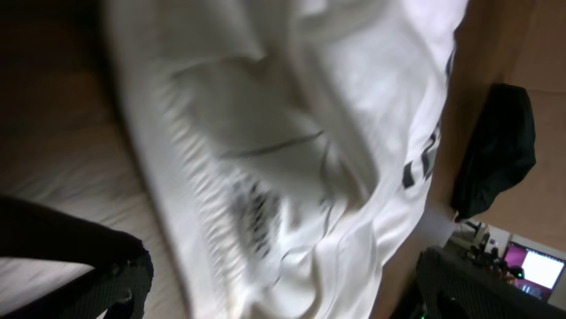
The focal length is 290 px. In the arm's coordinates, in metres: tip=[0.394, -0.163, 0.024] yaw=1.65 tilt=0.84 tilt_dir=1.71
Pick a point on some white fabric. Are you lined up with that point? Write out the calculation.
White fabric: at (284, 92)
Going straight down, the gripper lands at: (256, 244)
Offset right in the image ≈ 0.009 m
Offset up in the image ≈ 0.052 m
Image right, in the arm's axes = (cos(yaw), sin(yaw)) = (cos(1.65), sin(1.65)) = (-0.079, 0.997)
Image up, in the arm's axes = (-sin(yaw), cos(yaw)) = (-0.997, -0.079)
Move = offset right · image right + offset up · image up = 0.009 · (-0.079, 0.997) + 0.052 · (-0.997, -0.079) = (-0.053, 0.005) m
New position = tip + move = (0.394, -0.163) + (-0.053, 0.005) = (0.341, -0.158) m
Distance to move = √((-0.053)² + 0.005²) = 0.053 m
Lined up (within 0.02 m)? 0.053 ≥ 0.02, so no
